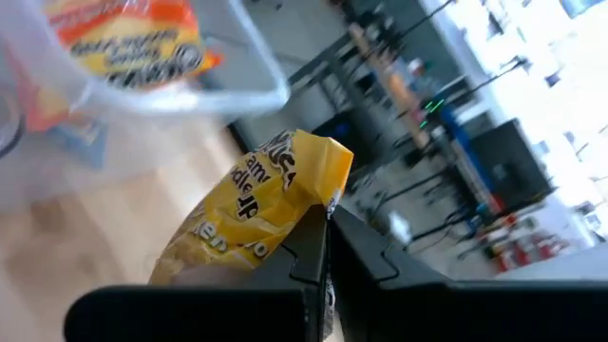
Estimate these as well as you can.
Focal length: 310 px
- Checking: how far is the point at x=420, y=88 from the point at x=558, y=103?
Options: 1.68 m | 3.53 m
- 1.68 m
- Measure how far the point at x=123, y=226 and the point at x=527, y=199 are from each other.
Options: 6.80 m | 1.55 m | 14.22 m | 3.25 m
- 3.25 m
- What's the difference between how far the point at x=410, y=195 is and how far the point at x=527, y=199 is from the camera?
Options: 0.35 m | 0.54 m | 0.84 m
- 0.84 m
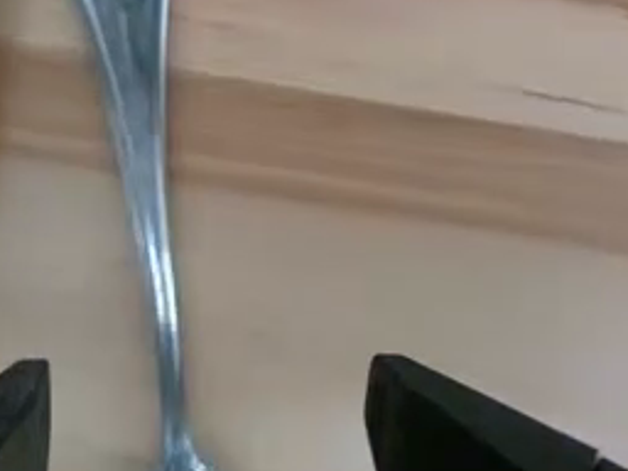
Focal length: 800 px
- Checking: how far is the point at x=72, y=383 from the point at x=305, y=72?
Options: 0.04 m | 0.02 m | 0.09 m | 0.18 m
- 0.09 m
- Measure how far the point at x=23, y=8 and the point at x=199, y=310 are from each other.
Options: 0.04 m | 0.08 m | 0.17 m | 0.36 m
- 0.08 m
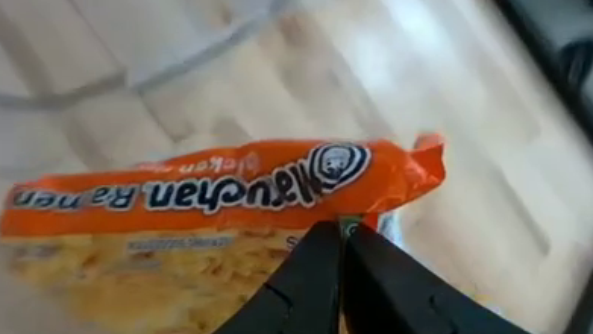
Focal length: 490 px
- Checking: how far is the point at x=128, y=85 from the point at x=273, y=9?
Options: 0.23 m | 0.12 m
- 0.12 m
- Measure how far the point at x=126, y=258 and the point at x=73, y=28 are from each other.
Options: 0.18 m | 0.10 m
- 0.18 m
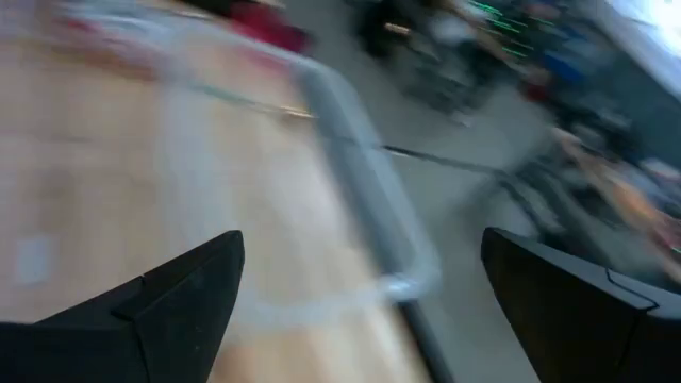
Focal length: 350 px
- Checking: how far is the point at x=479, y=127 from the point at x=183, y=299?
Options: 2.70 m | 4.51 m
- 4.51 m
- Measure how far the point at x=433, y=252 and the point at x=519, y=113 are from each other.
Options: 3.17 m | 5.65 m
- 3.17 m
